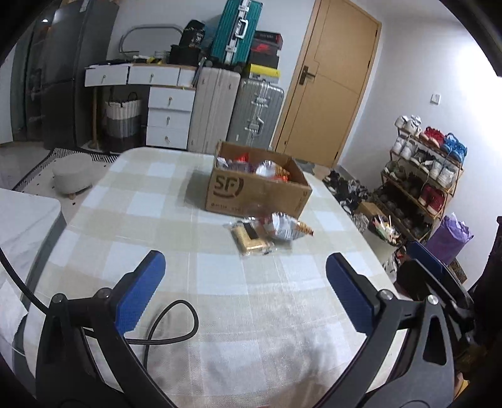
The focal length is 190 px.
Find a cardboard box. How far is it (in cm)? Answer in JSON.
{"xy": [234, 193], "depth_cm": 45.2}
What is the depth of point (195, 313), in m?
0.278
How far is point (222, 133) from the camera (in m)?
1.640
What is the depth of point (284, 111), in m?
2.364
